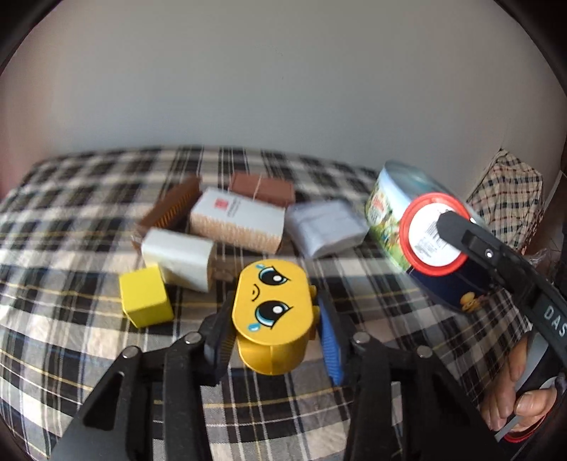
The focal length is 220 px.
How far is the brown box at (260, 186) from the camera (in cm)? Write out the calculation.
Physical size ≈ 7.3 cm
Edges: (231, 178), (294, 197)
Size in the image = √((294 - 231)² + (197 - 178)²) = 66 px
Depth = focal length · physical size / size in the image = 220 · 7.3 / 66 = 24.3 cm
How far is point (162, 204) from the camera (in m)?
0.162
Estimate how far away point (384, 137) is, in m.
0.389
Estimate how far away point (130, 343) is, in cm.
10.4
